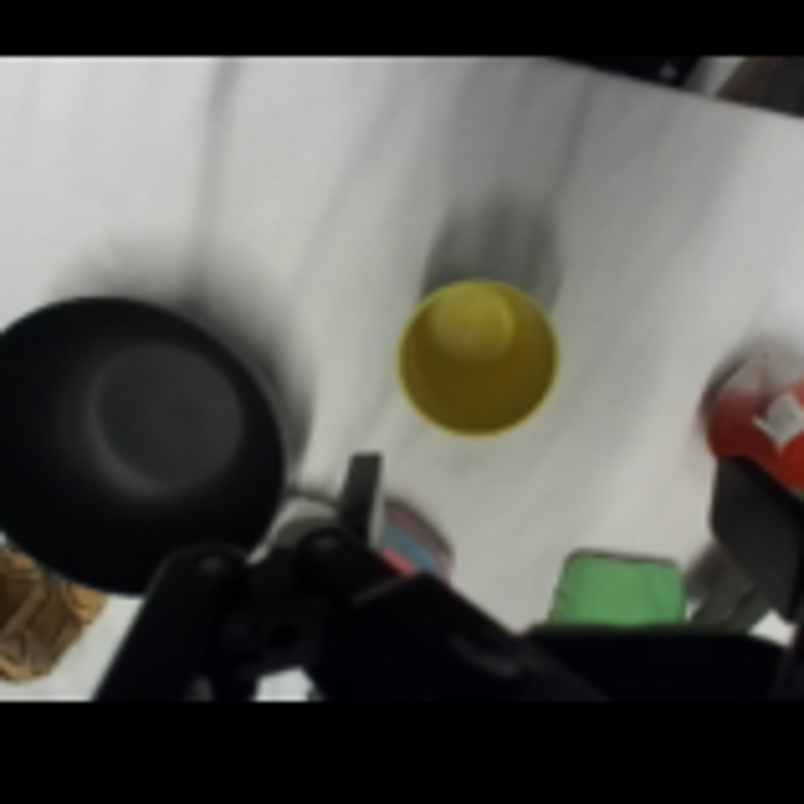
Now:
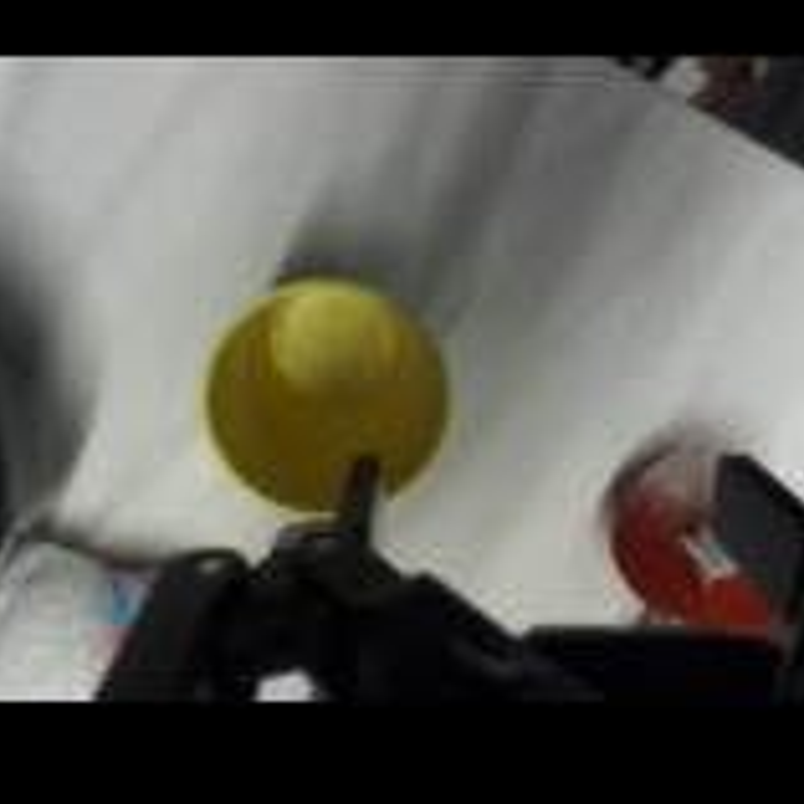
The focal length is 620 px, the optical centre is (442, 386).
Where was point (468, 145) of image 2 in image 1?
[542, 164]
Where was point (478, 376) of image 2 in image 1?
[579, 330]
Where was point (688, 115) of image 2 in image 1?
[710, 105]
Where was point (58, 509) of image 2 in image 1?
[301, 473]
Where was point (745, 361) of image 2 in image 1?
[795, 279]
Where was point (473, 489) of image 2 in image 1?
[590, 416]
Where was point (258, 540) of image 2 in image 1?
[438, 477]
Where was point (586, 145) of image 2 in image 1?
[630, 143]
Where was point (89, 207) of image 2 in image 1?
[297, 263]
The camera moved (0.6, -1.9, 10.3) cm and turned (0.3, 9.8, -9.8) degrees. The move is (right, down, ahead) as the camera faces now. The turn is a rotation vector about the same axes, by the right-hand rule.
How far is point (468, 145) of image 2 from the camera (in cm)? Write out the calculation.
Same point in image 1: (542, 164)
Lens distortion: small
With the camera's turn undone = (542, 164) rotated by (-0.3, -9.8, 9.8) degrees = (471, 182)
Parallax in y = 182 - 145 = 37 px
Pixels from centre = 182 - 386 = -204 px
Depth = (focal length · move down - pixels from centre · move ahead) / parallax = (620 · (-1.9) - (-204) · 10.3) / 37 = (-1178 - (-2101.2)) / 37 = 923.2 / 37 = 25.0 cm
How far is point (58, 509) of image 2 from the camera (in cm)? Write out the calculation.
Same point in image 1: (301, 473)
Lens distortion: small
With the camera's turn undone = (301, 473) rotated by (-0.3, -9.8, 9.8) degrees = (170, 445)
Parallax in x = 170 - 58 = 112 px
Pixels from centre = 170 - 442 = -272 px
Depth = (focal length · move right - pixels from centre · move ahead) / parallax = (620 · 0.6 - (-272) · 10.3) / 112 = (372 - (-2801.6)) / 112 = 3173.6 / 112 = 28.3 cm
